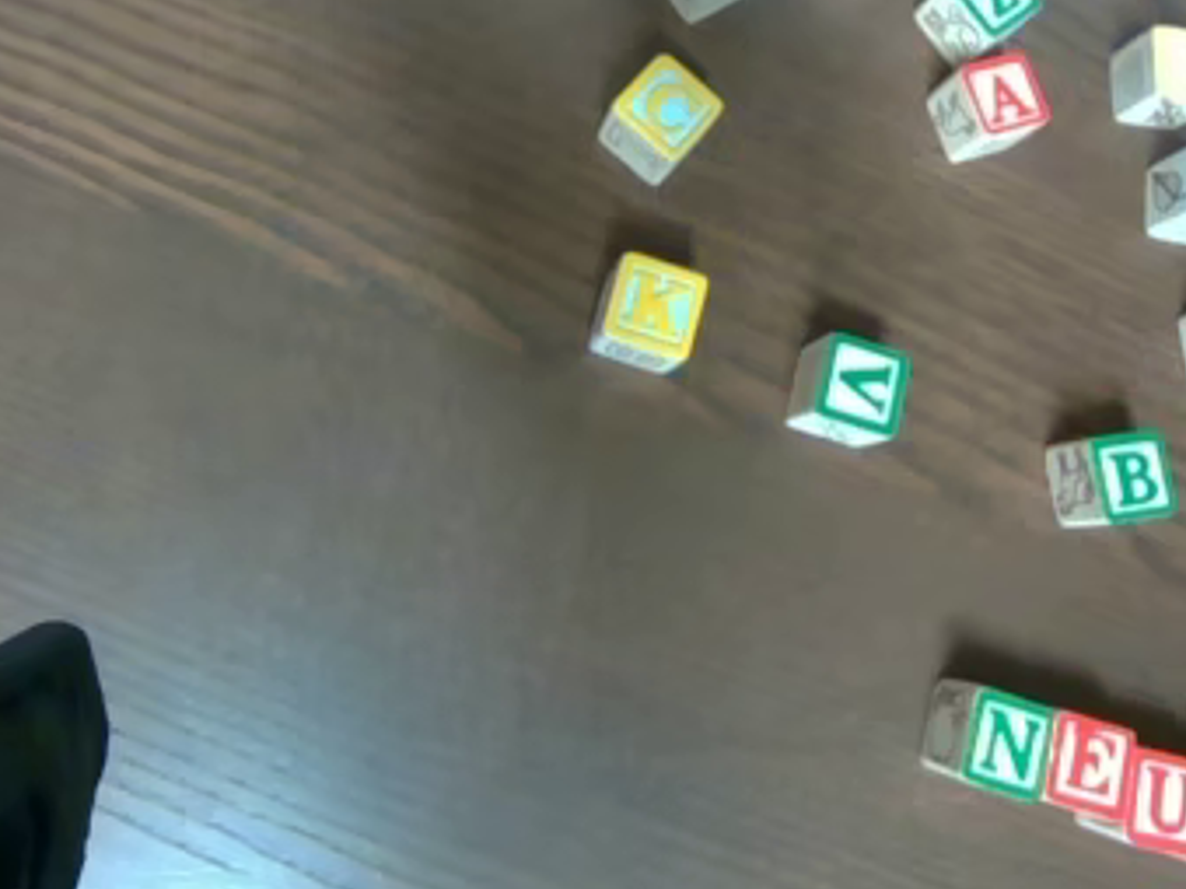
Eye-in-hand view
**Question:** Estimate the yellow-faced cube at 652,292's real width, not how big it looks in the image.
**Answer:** ~3.3 centimetres

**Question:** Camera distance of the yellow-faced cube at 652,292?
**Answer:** ~37.9 centimetres

